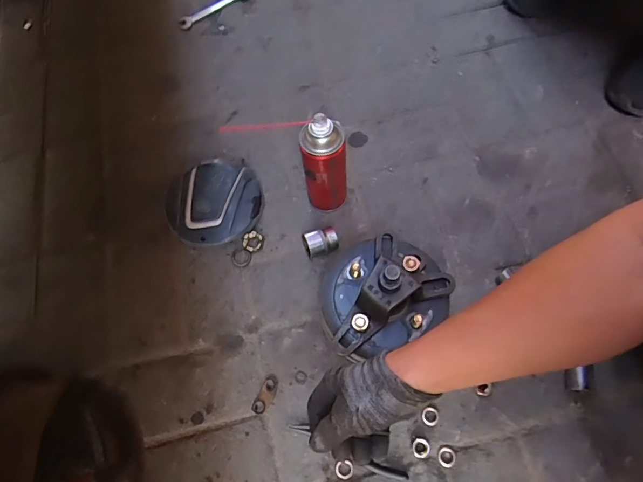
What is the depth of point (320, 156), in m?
0.566
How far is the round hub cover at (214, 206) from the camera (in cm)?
66.1
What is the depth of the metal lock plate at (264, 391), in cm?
56.5
